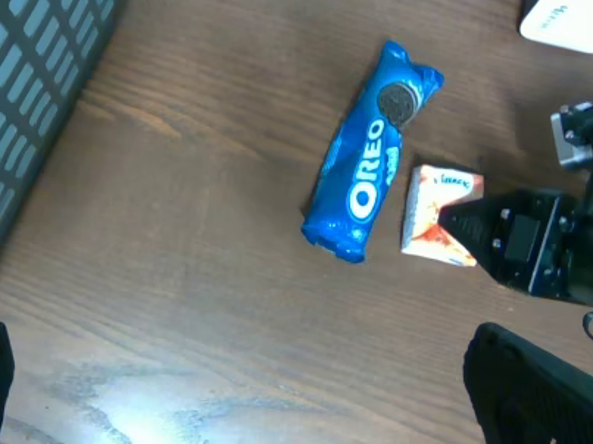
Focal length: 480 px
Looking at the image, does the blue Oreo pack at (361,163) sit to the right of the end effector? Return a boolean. True
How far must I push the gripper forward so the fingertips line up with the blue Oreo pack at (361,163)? The blue Oreo pack at (361,163) is 282 mm ahead.
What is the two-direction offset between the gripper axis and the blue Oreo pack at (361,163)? To center the blue Oreo pack at (361,163) on the tool axis, the gripper moves 101 mm right and 85 mm down.
